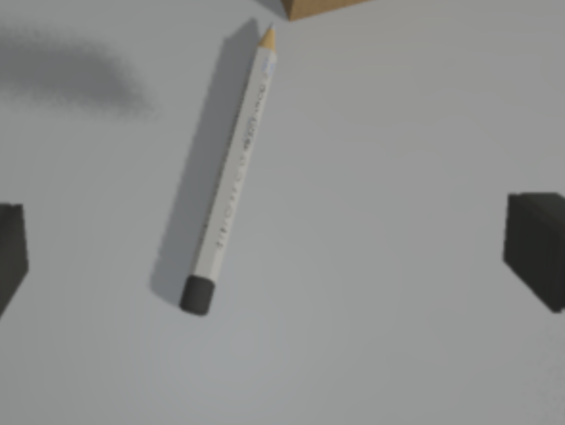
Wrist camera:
[request] What depth does the camera see the pencil at (x=229, y=179) at?
1: 22.6 centimetres
2: 12.7 centimetres
[reply] 1: 22.6 centimetres
[request] What's the straight distance from the pencil at (x=229, y=179) over to the spot at (x=485, y=399)?
1: 10.4 centimetres
2: 7.4 centimetres
3: 20.7 centimetres
4: 14.7 centimetres
[reply] 1: 10.4 centimetres
[request] please estimate depth for the spot at (x=419, y=416)
1: 13.4 centimetres
2: 36.6 centimetres
3: 22.2 centimetres
4: 60.4 centimetres
[reply] 3: 22.2 centimetres
[request] Estimate, in the real 3D scene, the distance from the spot at (x=406, y=200) to the spot at (x=385, y=89).
1: 2.8 centimetres
2: 4.3 centimetres
[reply] 2: 4.3 centimetres
[request] How far is the spot at (x=385, y=89) from me, looking through this camera?
1: 25.1 centimetres
2: 42.3 centimetres
[reply] 1: 25.1 centimetres
